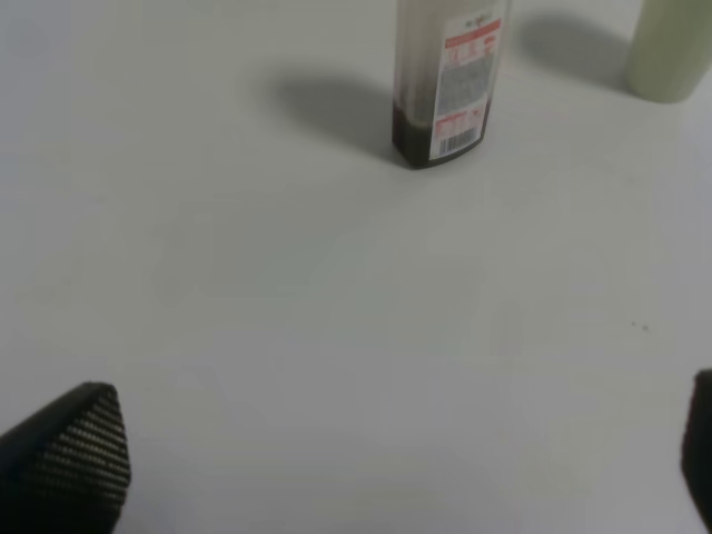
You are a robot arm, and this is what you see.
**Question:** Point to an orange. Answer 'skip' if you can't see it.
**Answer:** skip

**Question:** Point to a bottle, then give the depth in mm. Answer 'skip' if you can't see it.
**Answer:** (444, 78), 390 millimetres

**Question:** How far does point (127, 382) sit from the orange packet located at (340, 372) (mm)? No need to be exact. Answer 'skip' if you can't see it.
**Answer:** skip

